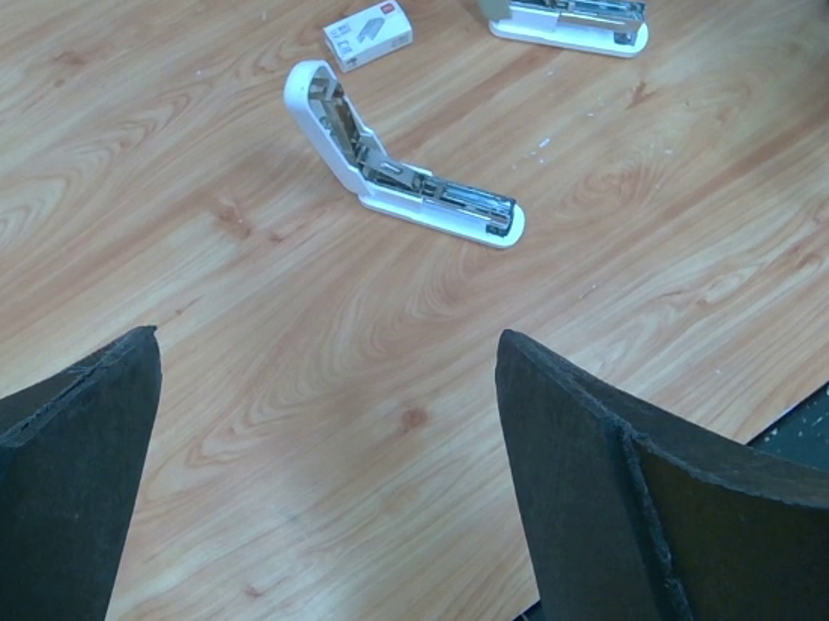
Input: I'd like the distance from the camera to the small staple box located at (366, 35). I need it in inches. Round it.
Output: 17 inches.
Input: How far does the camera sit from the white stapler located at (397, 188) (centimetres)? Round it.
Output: 39 centimetres.
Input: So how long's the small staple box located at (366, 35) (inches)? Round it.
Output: 2 inches.
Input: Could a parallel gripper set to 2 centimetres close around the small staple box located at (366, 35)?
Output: No.
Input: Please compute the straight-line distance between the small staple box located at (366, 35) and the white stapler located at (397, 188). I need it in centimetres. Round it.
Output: 12 centimetres.
